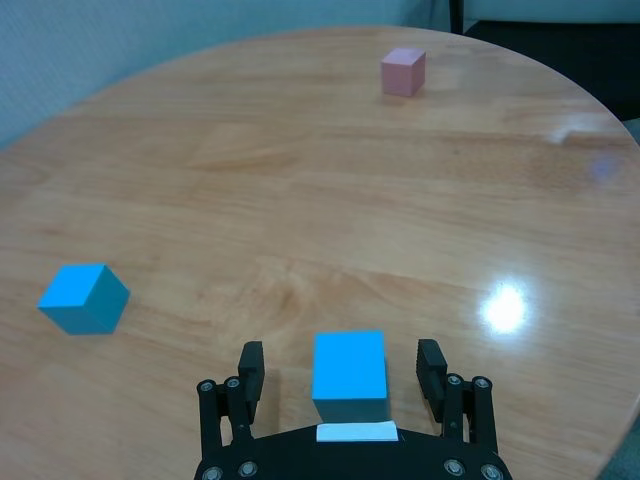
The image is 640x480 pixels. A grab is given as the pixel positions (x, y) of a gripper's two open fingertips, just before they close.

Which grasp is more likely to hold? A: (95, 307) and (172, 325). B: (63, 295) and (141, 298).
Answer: B

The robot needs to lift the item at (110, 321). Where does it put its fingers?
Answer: [[37, 314], [142, 323]]

